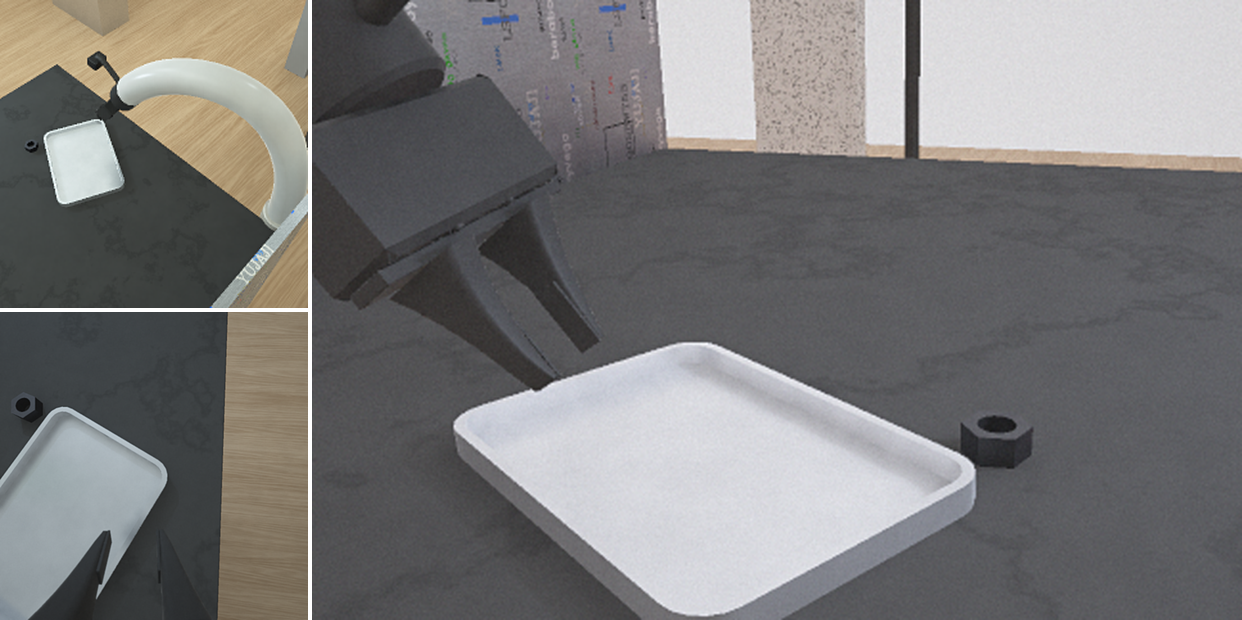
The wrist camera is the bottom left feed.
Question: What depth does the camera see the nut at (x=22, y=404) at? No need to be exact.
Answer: about 26 cm

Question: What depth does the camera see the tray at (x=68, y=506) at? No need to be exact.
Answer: about 24 cm

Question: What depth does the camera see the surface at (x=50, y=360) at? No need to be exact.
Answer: about 28 cm

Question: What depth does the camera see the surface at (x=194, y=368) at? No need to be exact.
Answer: about 27 cm

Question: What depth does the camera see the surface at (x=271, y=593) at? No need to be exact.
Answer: about 81 cm

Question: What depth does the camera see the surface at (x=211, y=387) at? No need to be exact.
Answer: about 26 cm

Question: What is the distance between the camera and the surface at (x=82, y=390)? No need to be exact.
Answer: about 27 cm

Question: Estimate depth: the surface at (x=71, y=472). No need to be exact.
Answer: about 25 cm

